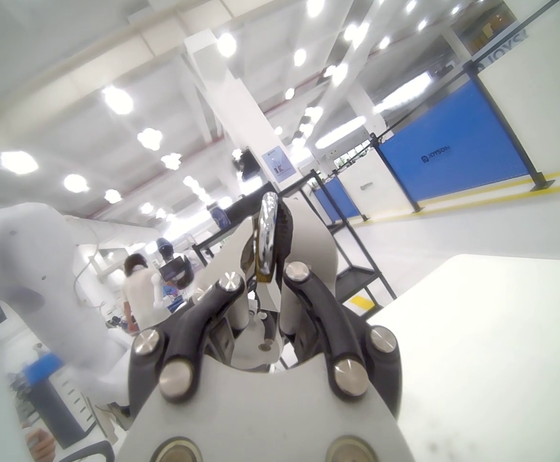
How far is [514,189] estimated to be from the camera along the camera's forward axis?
6.419 feet

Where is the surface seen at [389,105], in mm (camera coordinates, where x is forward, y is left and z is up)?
(5474, -2633, 3028)

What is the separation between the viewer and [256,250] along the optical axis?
0.353 feet

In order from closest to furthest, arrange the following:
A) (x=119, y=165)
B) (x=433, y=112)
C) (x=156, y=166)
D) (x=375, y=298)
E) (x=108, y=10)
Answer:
(x=375, y=298) → (x=433, y=112) → (x=108, y=10) → (x=119, y=165) → (x=156, y=166)

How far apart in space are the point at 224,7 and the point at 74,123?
9.618 feet

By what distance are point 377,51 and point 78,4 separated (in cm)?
571.6

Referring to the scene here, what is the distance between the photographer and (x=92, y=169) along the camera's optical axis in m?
4.354

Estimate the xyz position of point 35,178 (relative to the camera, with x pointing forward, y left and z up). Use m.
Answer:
(3.736, 4.462, 0.947)

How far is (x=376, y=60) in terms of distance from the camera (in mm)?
5378

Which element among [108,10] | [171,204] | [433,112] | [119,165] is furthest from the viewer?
[171,204]

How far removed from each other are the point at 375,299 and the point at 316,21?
4.876m

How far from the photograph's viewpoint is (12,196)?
3737 millimetres

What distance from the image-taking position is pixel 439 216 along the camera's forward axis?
8.478ft

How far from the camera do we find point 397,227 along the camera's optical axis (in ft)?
10.495

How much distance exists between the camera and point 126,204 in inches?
228.58

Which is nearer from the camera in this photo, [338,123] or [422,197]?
[422,197]

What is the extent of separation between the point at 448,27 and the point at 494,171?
5385 millimetres

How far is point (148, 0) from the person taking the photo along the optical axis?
261.8 cm

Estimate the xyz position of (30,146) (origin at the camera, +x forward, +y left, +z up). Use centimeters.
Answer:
(319.9, 397.6, 133.2)

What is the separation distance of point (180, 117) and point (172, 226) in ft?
10.550

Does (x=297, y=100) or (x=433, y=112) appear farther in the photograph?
(x=297, y=100)

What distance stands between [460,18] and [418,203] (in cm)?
526.6

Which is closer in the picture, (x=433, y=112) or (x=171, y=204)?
(x=433, y=112)
